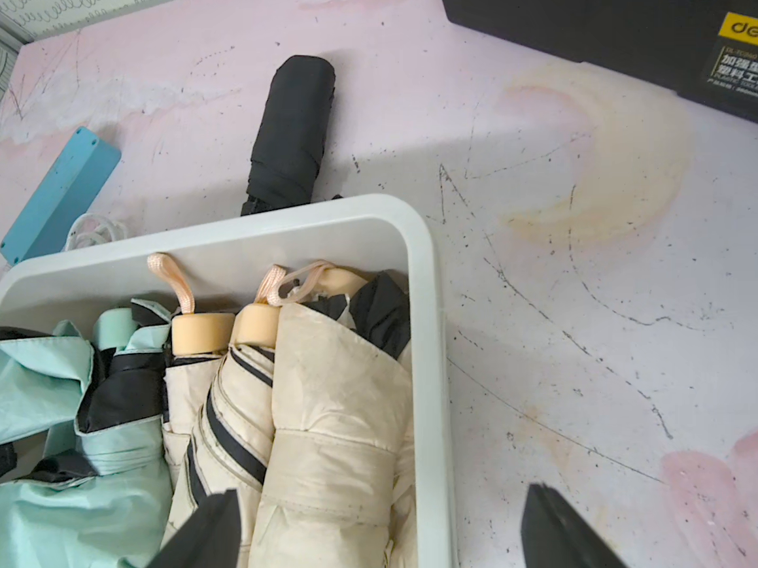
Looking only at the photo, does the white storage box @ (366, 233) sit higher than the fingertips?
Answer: Yes.
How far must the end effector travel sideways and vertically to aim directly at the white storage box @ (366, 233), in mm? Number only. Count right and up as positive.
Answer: (-6, +4)
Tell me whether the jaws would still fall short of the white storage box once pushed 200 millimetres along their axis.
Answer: No.
